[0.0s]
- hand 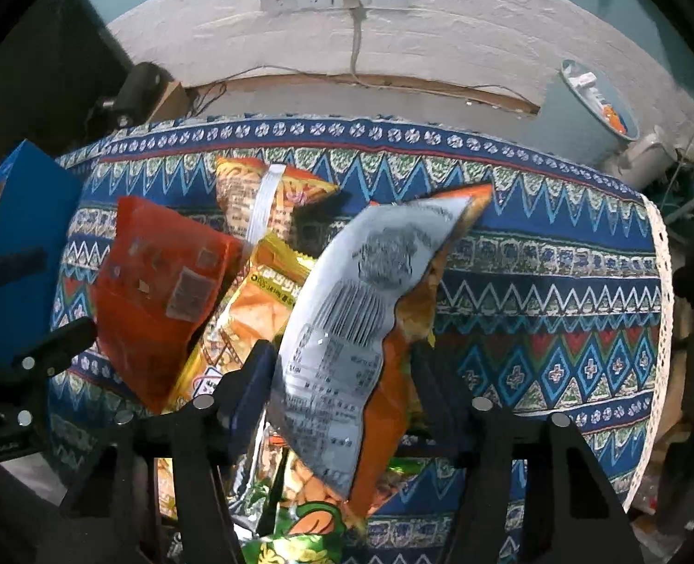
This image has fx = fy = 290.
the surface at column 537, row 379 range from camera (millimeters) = 163
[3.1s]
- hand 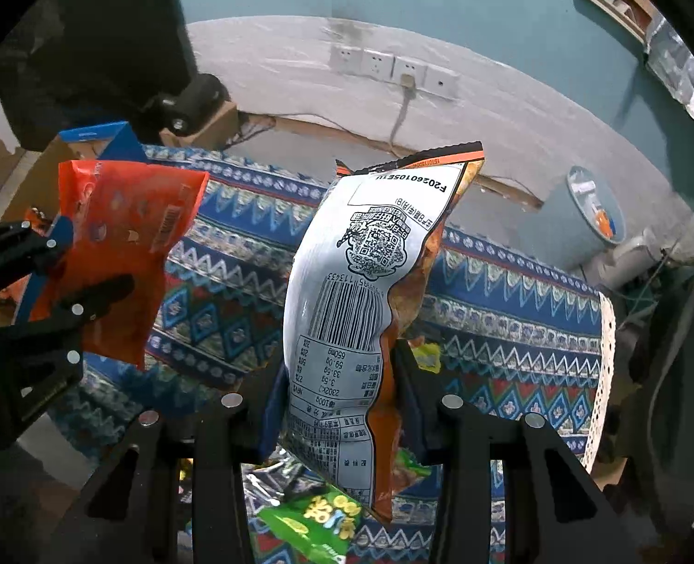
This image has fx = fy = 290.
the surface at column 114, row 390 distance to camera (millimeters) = 202
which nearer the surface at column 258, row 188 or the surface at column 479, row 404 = surface at column 479, row 404
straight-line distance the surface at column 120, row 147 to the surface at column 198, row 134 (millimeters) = 599
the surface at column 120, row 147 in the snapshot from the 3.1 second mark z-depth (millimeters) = 221
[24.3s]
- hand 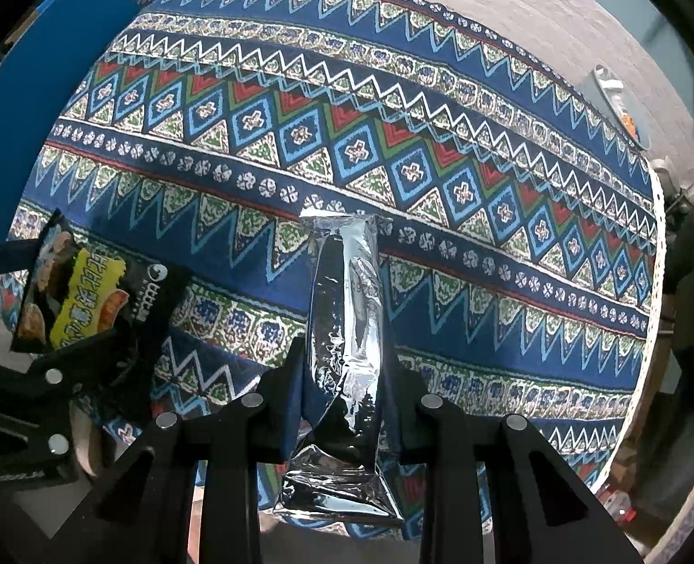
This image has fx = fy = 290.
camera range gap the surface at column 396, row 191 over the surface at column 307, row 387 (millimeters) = 70
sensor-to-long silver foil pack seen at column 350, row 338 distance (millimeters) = 100
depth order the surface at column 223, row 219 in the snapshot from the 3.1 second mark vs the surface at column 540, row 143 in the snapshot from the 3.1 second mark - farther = surface at column 540, row 143 in the snapshot from the 3.1 second mark
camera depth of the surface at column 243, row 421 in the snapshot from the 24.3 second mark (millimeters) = 66
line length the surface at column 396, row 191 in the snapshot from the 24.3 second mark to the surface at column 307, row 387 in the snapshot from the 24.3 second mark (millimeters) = 123
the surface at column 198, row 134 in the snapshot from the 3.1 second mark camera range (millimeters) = 704
